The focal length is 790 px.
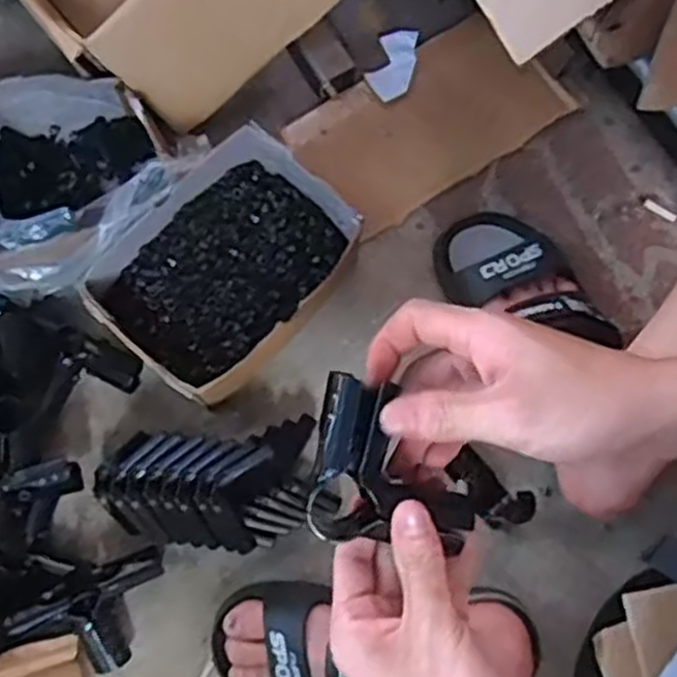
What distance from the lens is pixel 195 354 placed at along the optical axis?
684 millimetres

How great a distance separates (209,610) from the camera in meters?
0.687

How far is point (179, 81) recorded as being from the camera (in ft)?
2.332

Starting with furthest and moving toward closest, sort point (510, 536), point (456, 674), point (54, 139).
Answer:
1. point (54, 139)
2. point (510, 536)
3. point (456, 674)

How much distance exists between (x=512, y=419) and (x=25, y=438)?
47.6 cm

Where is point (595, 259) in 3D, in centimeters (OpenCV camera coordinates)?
(24.4, -7.5, 76.0)

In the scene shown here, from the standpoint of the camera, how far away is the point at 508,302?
691mm

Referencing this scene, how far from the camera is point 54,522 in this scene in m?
0.692

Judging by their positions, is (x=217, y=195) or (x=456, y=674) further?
(x=217, y=195)

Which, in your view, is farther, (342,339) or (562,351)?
(342,339)

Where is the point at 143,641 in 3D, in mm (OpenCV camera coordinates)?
(-165, 254, 676)

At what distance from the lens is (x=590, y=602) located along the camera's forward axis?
2.233ft

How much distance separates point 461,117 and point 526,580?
441 mm

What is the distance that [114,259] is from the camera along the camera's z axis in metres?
0.667

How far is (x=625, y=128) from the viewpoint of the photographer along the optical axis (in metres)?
0.791

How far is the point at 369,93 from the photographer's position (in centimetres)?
77.4

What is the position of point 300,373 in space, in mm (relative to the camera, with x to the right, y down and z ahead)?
(-36, 32, 731)

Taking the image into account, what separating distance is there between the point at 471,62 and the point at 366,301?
0.898 feet

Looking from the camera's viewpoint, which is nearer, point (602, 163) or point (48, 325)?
point (48, 325)

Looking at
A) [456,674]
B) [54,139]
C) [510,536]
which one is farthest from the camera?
[54,139]

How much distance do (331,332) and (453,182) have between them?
0.646 ft

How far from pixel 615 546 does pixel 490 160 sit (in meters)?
0.375

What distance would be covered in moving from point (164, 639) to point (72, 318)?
290 millimetres
